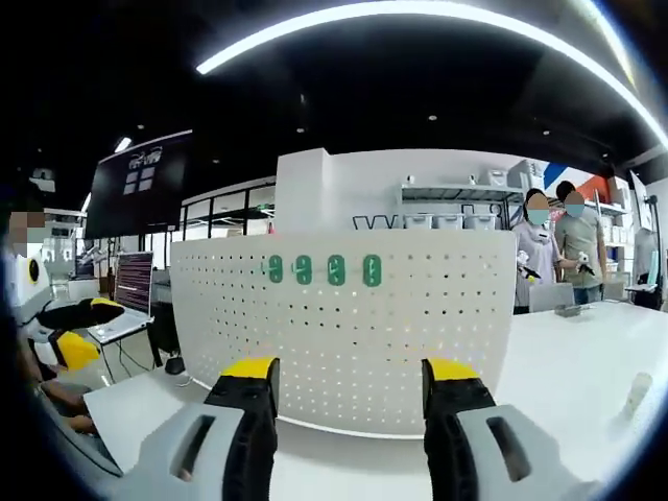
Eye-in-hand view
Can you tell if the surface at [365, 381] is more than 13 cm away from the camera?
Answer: Yes
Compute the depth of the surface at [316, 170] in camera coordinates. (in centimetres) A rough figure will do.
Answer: 274 cm
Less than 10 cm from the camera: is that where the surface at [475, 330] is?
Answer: No
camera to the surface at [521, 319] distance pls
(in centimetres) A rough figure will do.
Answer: 86 cm
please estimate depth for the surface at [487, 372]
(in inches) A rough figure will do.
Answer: 10 in
